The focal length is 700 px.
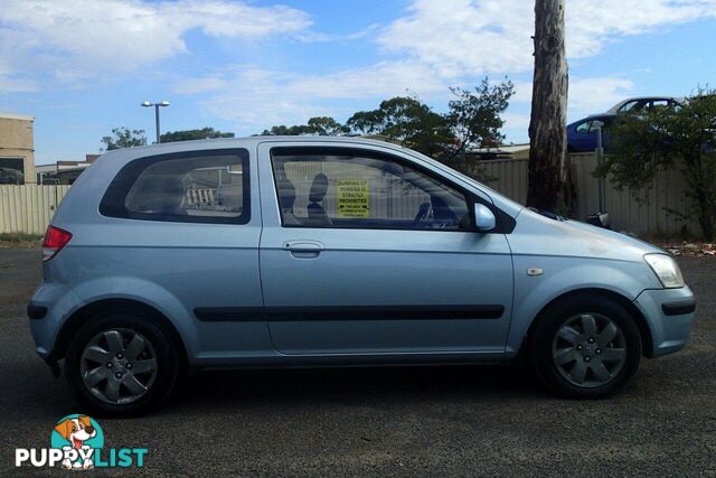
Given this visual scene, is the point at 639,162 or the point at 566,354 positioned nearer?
the point at 566,354

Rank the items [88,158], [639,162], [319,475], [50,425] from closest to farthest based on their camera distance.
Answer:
[319,475], [50,425], [639,162], [88,158]

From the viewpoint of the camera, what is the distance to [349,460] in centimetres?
370

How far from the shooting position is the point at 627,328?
14.6 ft

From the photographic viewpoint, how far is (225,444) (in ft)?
13.0

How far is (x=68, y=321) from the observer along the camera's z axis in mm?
4324

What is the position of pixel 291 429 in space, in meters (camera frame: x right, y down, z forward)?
(-0.40, 1.14, 4.18)

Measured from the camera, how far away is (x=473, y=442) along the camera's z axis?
390 cm

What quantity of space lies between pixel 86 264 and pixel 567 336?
3.06 meters

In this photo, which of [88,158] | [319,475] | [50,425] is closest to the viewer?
[319,475]

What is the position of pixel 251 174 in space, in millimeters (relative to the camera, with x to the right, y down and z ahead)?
(-691, -420, 4512)

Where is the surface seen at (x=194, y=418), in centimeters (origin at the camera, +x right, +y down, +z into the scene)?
(-104, 113, 442)

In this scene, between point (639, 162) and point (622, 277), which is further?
point (639, 162)

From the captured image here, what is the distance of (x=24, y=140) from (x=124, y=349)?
30630mm

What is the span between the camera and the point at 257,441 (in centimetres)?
399

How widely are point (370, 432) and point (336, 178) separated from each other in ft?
5.36

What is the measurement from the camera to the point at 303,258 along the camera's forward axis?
433 cm

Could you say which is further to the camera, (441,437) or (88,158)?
(88,158)

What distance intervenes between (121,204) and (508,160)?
520 inches

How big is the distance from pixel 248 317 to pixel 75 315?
107 centimetres

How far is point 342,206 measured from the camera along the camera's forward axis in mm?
4566

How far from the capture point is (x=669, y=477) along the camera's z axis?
342 cm

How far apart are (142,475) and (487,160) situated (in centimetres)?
1477
